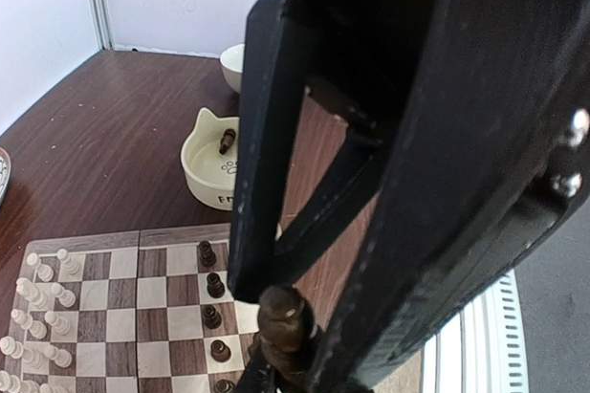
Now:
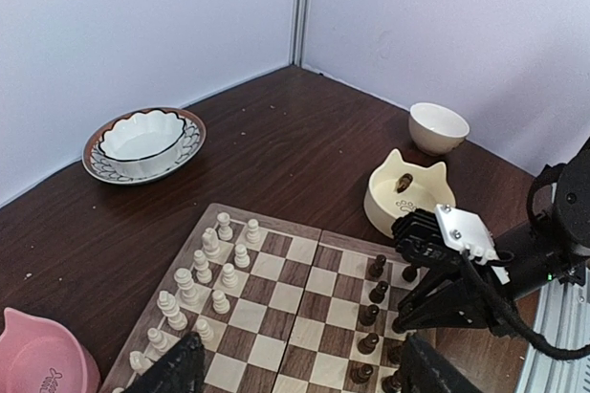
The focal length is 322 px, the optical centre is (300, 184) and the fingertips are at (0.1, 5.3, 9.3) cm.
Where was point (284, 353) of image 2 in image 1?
[138, 390]
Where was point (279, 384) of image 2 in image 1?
out of view
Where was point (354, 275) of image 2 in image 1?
[185, 273]
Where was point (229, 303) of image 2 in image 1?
[68, 353]
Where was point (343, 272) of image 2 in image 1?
[172, 272]
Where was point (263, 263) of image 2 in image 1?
[89, 293]
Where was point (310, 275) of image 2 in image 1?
[138, 290]
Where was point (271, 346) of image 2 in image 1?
[123, 387]
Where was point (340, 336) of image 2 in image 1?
[190, 349]
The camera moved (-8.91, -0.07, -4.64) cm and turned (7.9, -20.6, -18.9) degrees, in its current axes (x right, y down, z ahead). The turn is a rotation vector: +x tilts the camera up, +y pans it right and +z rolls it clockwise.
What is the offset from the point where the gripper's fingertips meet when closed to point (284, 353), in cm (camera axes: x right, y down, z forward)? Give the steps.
Same point in image 1: (138, 390)
Lens distortion: too large to triangulate
Depth ≈ 26.2 cm
Right of the camera ≈ -1.4 cm
Down from the camera ≈ 15.1 cm
From the fingertips = (right, down, depth) - fingertips = (-1.4, 15.1, 26.2) - (0.1, 5.3, 9.3) = (-1.5, 9.8, 16.9) cm
Would closing now pinch that exact spot? no
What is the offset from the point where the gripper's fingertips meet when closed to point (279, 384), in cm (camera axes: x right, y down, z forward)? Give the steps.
Same point in image 1: out of view, so can't triangulate
Depth ≈ 23.9 cm
Right of the camera ≈ -1.8 cm
Down from the camera ≈ 17.1 cm
From the fingertips = (right, down, depth) - fingertips = (-1.8, 17.1, 23.9) - (0.1, 5.3, 9.3) = (-1.9, 11.8, 14.6) cm
Would closing now pinch that exact spot? no
